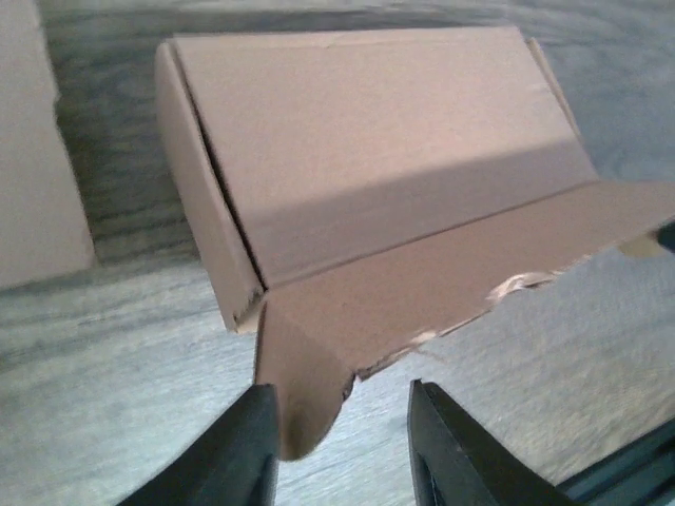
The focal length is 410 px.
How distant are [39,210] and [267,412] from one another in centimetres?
12.5

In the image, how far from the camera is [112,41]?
0.183 m

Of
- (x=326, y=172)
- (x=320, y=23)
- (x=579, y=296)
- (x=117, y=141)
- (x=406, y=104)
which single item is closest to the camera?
(x=326, y=172)

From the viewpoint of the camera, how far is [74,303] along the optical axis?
0.178 meters

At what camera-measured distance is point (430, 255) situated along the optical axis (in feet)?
0.445

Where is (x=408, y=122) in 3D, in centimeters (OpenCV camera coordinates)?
(2.6, -5.2, 15.9)

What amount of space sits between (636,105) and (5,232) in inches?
15.85

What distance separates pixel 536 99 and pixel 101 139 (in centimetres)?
20.1

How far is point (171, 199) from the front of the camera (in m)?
0.192

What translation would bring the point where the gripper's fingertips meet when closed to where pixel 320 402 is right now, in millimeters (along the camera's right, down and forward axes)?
(-6, -1, 1)

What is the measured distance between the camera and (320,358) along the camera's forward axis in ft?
0.317

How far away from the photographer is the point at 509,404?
0.884ft

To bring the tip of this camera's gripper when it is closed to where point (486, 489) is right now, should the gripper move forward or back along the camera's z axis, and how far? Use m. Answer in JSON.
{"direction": "back", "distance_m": 0.042}

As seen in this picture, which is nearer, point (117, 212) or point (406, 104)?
point (406, 104)

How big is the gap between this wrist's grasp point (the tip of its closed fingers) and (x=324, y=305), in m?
0.029

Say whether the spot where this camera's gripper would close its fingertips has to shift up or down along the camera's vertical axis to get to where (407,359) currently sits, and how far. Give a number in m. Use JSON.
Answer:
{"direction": "down", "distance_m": 0.025}

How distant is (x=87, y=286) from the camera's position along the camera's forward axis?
0.589ft

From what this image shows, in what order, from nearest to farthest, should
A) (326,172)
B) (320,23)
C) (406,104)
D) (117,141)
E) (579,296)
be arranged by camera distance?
(326,172)
(406,104)
(117,141)
(320,23)
(579,296)

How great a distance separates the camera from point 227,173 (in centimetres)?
12.8

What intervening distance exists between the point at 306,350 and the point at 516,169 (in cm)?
12.8

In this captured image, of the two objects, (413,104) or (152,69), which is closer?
(413,104)

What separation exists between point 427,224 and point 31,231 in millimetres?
146

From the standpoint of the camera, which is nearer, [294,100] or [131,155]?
[294,100]

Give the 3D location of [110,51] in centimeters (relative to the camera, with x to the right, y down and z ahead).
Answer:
(-10.3, -9.2, 18.2)

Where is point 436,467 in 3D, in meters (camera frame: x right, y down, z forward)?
(0.018, 0.039, 0.077)

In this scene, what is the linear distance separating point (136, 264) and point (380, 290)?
12.5cm

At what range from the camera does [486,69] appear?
189 millimetres
